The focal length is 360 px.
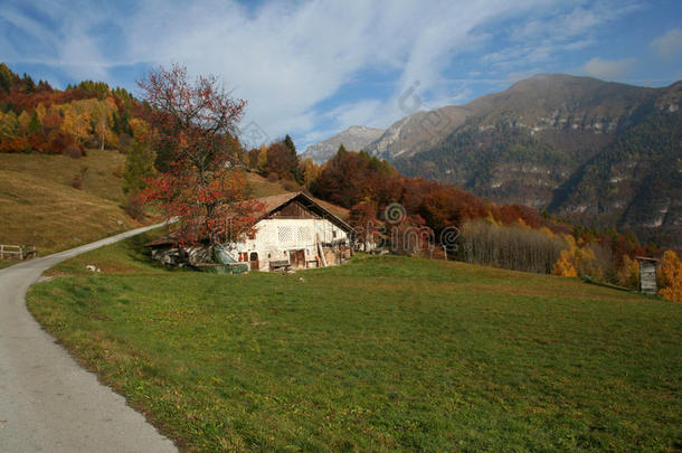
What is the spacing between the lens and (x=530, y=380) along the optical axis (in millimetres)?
8828

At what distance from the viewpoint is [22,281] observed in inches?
595

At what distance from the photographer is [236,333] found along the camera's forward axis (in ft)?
38.8

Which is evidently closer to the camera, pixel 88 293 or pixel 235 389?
pixel 235 389

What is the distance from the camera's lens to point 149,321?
12055mm

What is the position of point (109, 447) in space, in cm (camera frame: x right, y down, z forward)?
(-288, 275, 450)

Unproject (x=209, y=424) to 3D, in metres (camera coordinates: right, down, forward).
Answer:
(-1.88, 2.83, 5.19)

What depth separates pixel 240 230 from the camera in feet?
93.4

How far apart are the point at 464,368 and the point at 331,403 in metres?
4.38

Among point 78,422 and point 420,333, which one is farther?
point 420,333

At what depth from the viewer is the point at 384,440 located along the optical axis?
5445mm

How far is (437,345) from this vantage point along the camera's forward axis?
11.6m

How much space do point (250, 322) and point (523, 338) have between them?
9.71m

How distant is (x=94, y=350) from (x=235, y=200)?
69.3 ft

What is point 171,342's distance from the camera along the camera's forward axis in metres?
10.1

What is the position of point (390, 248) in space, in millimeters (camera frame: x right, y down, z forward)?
(7428, 3339, 54094)

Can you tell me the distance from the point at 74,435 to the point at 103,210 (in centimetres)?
4969

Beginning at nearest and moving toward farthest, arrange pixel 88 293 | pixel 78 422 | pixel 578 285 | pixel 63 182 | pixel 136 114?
pixel 78 422 → pixel 88 293 → pixel 136 114 → pixel 578 285 → pixel 63 182

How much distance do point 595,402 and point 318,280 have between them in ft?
64.4

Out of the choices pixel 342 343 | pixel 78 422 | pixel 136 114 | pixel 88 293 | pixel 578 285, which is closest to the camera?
pixel 78 422

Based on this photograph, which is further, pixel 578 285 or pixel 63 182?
pixel 63 182

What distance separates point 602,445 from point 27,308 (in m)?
14.5

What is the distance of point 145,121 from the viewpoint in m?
27.4
